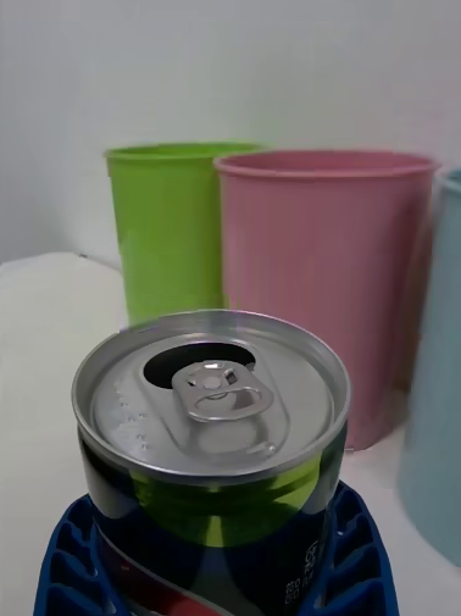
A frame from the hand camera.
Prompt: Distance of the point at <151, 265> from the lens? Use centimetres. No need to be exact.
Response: 46 centimeters

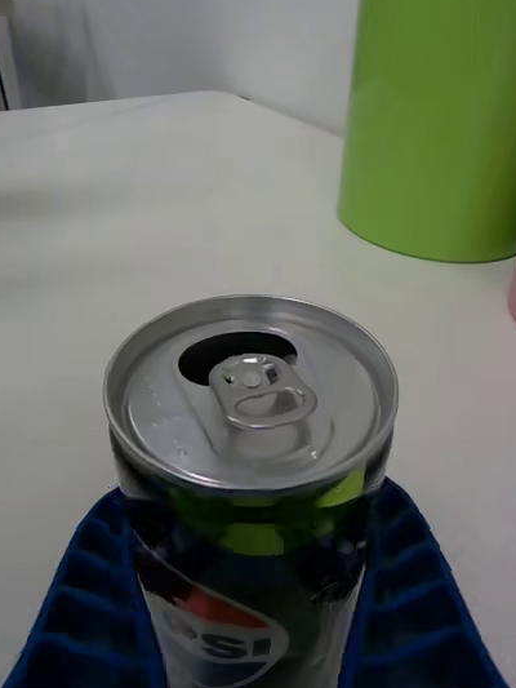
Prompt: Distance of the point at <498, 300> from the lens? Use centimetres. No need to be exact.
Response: 31 centimeters

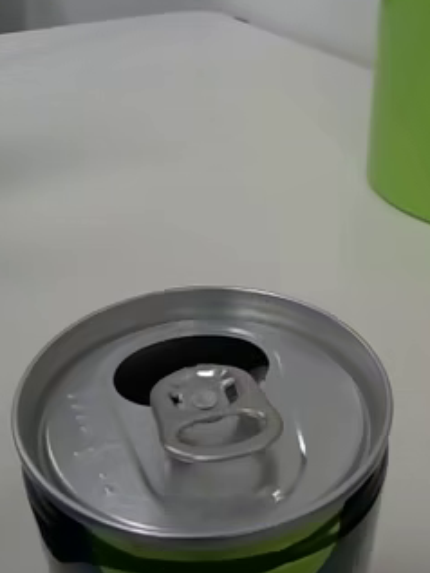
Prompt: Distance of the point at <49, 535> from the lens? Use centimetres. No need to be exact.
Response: 9 centimeters

